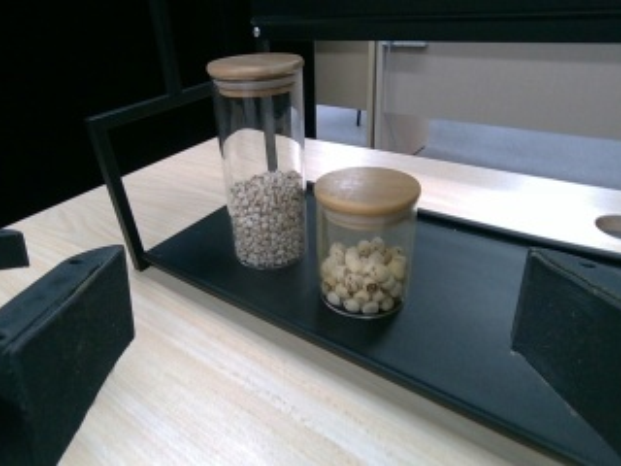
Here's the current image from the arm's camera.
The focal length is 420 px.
What's the distance from my viewpoint to the surface at (307, 358)? (in cm) Reply in plain English. 28.6 cm from the camera.
Out of the surface at (499, 336) and the surface at (614, 57), which one is the farther away? Reply in plain English. That's the surface at (614, 57).
Are the camera and the surface at (266, 74) separated by more than 40 cm? No.
